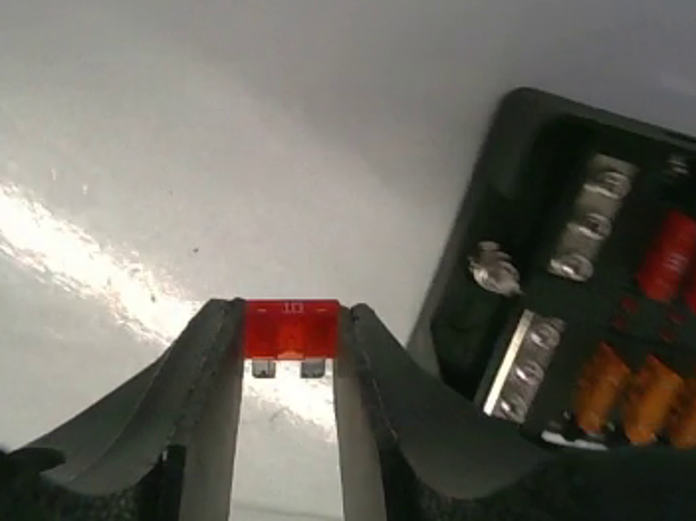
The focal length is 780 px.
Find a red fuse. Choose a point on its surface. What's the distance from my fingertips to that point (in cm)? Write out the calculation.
Where the fingertips would meet: at (273, 319), depth ~ 14.9 cm
Red fuse: at (669, 258), depth ~ 17.0 cm
Ahead = object depth - fingertip depth = 17.0 - 14.9 = 2.1 cm
Right of the fingertips ~ 8.6 cm
Down from the fingertips ~ -1.1 cm
Straight-line distance = sqrt(ahead**2 + right**2 + down**2) = sqrt(2.1**2 + 8.6**2 + (-1.1)**2) = 8.9 cm
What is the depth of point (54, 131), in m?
0.19
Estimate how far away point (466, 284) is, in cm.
19.3
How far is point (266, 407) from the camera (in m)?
0.22
